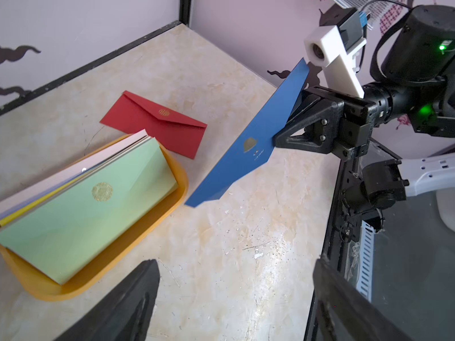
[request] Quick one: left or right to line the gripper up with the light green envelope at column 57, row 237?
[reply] left
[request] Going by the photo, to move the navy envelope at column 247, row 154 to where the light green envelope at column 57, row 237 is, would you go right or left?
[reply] left
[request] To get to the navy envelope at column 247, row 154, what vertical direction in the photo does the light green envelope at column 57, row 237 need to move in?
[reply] up
